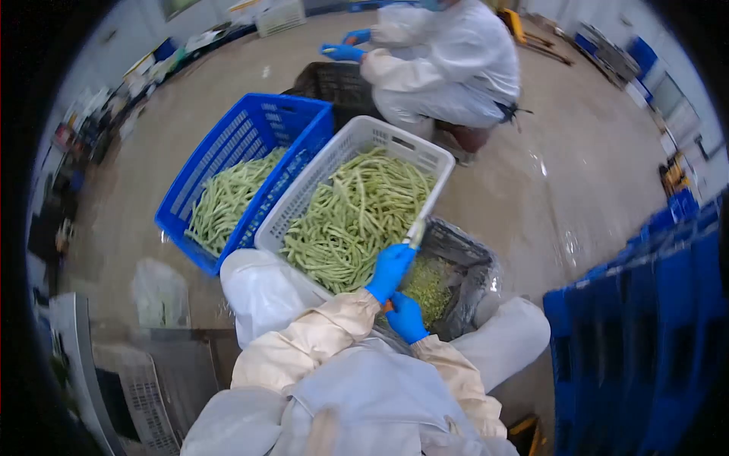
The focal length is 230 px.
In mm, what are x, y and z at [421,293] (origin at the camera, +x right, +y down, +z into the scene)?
(134, 170, 782)

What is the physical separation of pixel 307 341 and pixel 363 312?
109 millimetres

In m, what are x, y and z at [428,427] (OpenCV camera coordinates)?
(0.048, 0.191, 0.185)

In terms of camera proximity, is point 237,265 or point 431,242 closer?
point 237,265

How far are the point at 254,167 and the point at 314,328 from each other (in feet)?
2.570

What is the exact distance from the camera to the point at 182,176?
0.590 metres

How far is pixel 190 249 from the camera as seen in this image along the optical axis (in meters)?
0.662

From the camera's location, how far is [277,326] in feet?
1.388

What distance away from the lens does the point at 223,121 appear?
665 mm

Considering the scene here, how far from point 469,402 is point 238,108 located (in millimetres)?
1146

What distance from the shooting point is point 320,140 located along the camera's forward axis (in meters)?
0.692

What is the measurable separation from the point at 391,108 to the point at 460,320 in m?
0.675

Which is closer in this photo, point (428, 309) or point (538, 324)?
point (538, 324)

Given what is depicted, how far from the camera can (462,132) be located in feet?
2.595

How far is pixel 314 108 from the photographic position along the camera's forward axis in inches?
26.63

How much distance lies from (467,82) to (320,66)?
2.472ft

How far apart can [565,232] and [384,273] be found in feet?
2.983

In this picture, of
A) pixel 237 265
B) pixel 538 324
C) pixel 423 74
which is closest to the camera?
pixel 538 324

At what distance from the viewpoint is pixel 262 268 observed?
18.84 inches

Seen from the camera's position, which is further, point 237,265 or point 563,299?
point 563,299

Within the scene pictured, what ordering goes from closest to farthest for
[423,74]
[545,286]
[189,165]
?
[423,74] < [189,165] < [545,286]

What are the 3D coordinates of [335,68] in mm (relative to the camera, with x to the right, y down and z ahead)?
(-221, -820, 855)

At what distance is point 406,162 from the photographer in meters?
0.781
